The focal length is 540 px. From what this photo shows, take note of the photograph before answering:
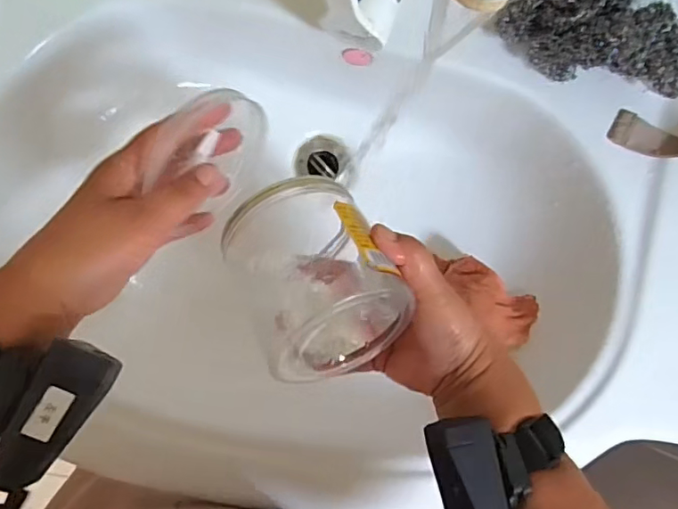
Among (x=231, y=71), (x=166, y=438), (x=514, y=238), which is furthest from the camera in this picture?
(x=514, y=238)

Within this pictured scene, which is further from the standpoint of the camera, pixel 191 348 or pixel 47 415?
pixel 191 348

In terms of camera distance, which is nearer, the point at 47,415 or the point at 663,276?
the point at 47,415

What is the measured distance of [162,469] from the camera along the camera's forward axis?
0.424m

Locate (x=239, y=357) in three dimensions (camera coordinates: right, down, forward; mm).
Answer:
(-86, 89, 460)

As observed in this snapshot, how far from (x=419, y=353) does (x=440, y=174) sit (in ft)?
0.839

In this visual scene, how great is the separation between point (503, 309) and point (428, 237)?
11.1cm

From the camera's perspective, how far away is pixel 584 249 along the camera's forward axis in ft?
1.642

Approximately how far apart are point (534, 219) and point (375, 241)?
270 millimetres

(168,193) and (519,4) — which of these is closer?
(168,193)

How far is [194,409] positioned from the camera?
444 mm

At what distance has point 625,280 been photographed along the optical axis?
0.478 m

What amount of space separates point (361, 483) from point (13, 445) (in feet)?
0.892

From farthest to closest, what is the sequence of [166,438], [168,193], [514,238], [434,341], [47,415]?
1. [514,238]
2. [166,438]
3. [434,341]
4. [168,193]
5. [47,415]

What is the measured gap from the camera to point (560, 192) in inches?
20.08

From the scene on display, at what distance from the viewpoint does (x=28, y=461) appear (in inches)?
9.51

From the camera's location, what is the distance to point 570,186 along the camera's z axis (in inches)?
19.81

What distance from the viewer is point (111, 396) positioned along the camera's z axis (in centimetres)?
42.1

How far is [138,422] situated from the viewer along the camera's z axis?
0.425m

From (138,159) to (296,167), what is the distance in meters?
0.277

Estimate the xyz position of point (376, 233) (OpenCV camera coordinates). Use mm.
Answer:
(22, -12, 322)

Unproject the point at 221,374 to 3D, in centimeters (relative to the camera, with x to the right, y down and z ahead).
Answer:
(-10.0, 10.2, 45.5)

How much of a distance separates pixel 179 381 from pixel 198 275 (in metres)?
0.089
